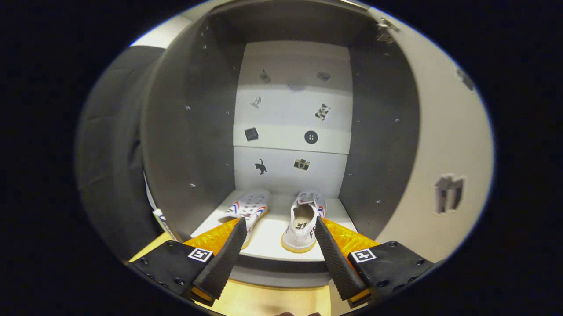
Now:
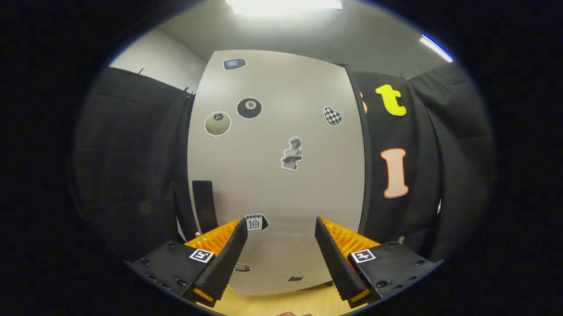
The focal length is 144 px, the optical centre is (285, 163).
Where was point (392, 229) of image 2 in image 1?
hidden
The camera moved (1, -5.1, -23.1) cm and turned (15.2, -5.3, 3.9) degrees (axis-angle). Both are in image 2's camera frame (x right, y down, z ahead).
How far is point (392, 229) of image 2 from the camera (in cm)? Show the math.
In image 1: hidden, so can't triangulate
Estimated depth ≈ 54.5 cm
